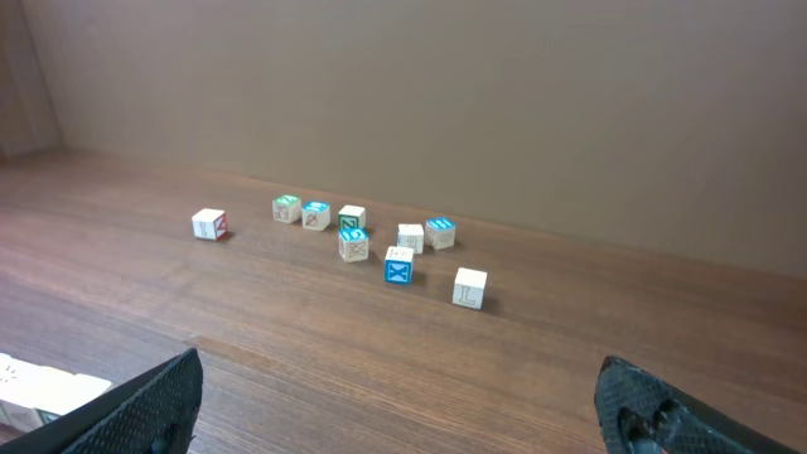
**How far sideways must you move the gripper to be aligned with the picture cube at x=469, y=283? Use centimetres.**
Probably 7.0 centimetres right.

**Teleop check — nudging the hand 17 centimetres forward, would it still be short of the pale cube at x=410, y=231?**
Yep

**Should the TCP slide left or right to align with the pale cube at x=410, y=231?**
right

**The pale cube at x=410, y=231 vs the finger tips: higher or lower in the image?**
The pale cube at x=410, y=231 is higher in the image.

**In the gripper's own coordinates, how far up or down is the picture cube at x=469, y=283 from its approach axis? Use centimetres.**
The gripper's vertical error to the picture cube at x=469, y=283, expressed in its own frame, is 15.8 centimetres down.

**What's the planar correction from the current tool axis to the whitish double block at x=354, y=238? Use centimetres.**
It's 5.6 centimetres left and 14.7 centimetres down in the gripper's frame.

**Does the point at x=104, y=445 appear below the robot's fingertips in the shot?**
Yep.

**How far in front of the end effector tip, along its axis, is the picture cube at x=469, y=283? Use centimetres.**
28.9 centimetres in the pointing direction.

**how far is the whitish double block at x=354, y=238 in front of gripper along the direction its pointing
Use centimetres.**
About 36.8 centimetres.

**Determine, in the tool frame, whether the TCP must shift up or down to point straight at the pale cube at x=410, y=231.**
To aim directly at the pale cube at x=410, y=231, the end effector must shift, in its own frame, down.

